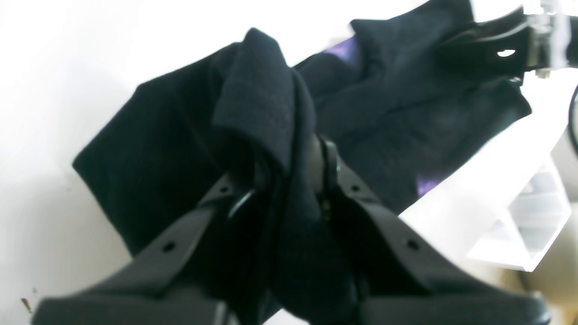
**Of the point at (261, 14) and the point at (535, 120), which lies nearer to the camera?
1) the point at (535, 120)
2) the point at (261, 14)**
2

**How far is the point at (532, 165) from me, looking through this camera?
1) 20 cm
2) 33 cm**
2

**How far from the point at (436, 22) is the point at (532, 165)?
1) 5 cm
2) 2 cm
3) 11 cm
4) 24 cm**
4

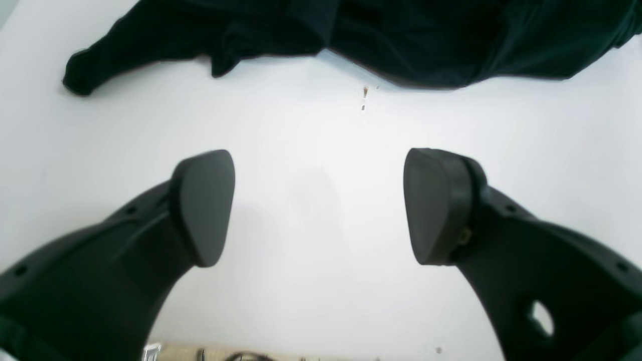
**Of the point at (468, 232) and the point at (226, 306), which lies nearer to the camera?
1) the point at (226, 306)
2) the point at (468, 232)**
2

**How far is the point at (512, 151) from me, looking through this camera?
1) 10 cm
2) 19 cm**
2

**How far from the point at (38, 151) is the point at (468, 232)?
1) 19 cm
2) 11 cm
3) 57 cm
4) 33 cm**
4

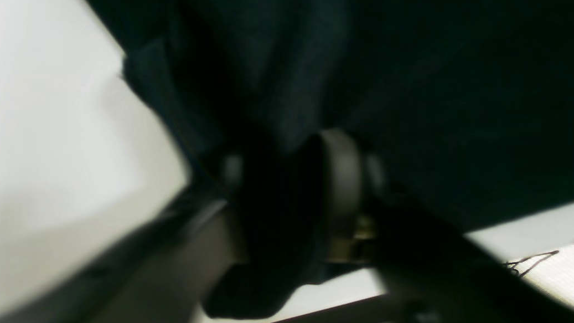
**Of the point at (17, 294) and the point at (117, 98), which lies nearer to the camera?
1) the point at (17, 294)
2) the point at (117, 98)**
2

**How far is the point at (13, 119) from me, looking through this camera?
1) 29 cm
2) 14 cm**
2

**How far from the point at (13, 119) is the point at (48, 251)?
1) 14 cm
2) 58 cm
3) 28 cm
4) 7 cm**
4

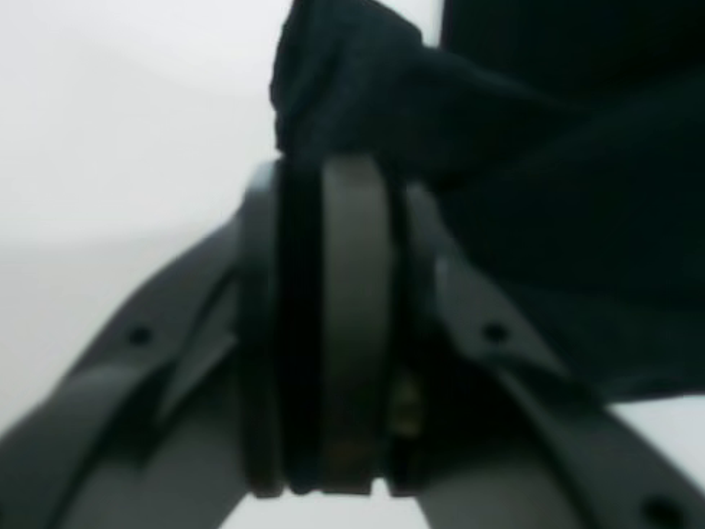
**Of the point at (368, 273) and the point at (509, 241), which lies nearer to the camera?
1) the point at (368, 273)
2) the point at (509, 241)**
1

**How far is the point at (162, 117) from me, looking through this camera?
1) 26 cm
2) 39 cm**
1

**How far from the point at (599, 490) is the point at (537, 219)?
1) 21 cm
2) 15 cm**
2

